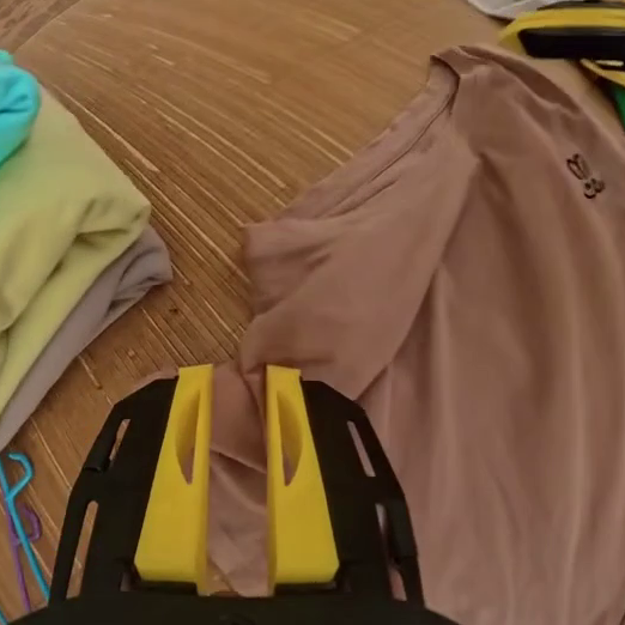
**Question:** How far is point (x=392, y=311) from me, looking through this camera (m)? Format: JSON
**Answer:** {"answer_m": 0.197}

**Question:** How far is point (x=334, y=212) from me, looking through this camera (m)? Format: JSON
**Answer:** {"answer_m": 0.220}

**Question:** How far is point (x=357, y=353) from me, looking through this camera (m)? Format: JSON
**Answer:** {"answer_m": 0.189}

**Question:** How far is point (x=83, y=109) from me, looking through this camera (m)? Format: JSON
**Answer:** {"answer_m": 0.266}

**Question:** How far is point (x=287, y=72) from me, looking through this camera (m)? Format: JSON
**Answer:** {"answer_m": 0.262}

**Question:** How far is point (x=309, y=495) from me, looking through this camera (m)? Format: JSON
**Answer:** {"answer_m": 0.072}

